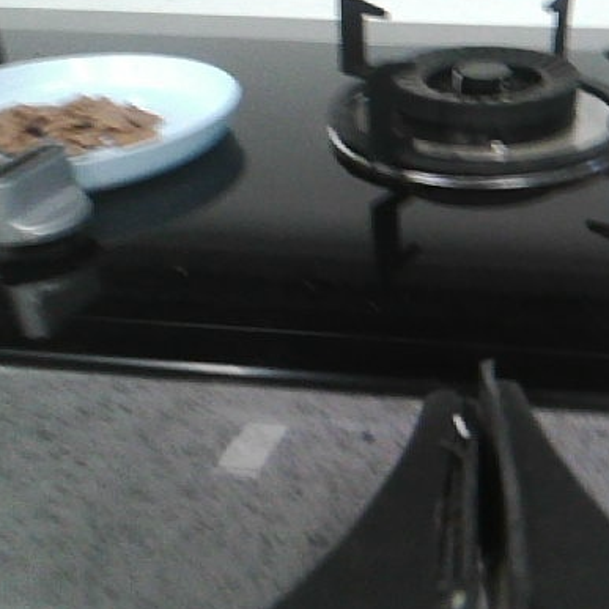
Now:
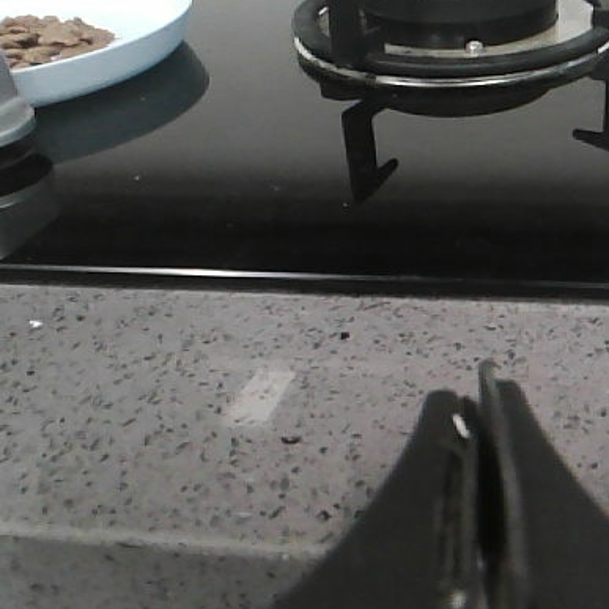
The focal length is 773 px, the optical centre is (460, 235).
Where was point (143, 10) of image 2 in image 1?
[191, 95]
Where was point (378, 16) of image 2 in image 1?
[410, 116]
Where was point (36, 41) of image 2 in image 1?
[92, 126]
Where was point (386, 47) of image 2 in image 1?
[415, 143]
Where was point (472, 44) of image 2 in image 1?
[495, 143]
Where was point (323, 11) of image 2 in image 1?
[357, 104]
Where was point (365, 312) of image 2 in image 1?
[390, 412]
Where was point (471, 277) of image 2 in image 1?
hidden
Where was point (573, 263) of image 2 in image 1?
[583, 373]
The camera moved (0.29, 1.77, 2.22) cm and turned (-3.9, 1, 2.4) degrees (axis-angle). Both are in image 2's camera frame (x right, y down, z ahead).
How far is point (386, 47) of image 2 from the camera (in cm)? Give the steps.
In image 1: (415, 143)
Lens distortion: small
With the camera's turn undone = (415, 143) rotated by (3.9, -1, -2.4) degrees = (396, 91)
Shift in y = 91 - 47 = 44 px
Pixels from centre = 91 - 235 = -144 px
Depth = (focal length * move down - pixels from centre * move ahead) / shift = (773 * 1.77 - (-144) * 2.22) / 44 = (1368.21 - (-319.68)) / 44 = 1687.89 / 44 = 38.4 cm
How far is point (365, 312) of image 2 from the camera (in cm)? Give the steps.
In image 1: (390, 412)
Lens distortion: small
With the camera's turn undone = (390, 412) rotated by (3.9, -1, -2.4) degrees = (384, 361)
Shift in y = 361 - 312 = 49 px
Pixels from centre = 361 - 235 = 126 px
Depth = (focal length * move down - pixels from centre * move ahead) / shift = (773 * 1.77 - 126 * 2.22) / 49 = (1368.21 - 279.72) / 49 = 1088.49 / 49 = 22.2 cm
